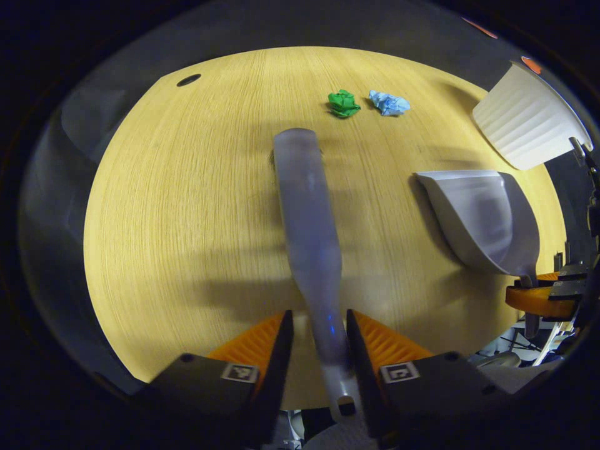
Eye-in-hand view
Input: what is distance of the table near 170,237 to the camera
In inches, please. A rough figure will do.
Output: 8 inches
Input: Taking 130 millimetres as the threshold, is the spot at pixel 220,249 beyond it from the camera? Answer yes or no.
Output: Yes
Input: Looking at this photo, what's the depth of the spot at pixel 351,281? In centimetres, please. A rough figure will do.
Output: 19 centimetres
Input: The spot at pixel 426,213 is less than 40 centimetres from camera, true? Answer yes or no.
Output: Yes
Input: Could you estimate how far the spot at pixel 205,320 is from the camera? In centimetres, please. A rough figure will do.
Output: 17 centimetres
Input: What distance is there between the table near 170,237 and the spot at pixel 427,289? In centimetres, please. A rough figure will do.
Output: 29 centimetres
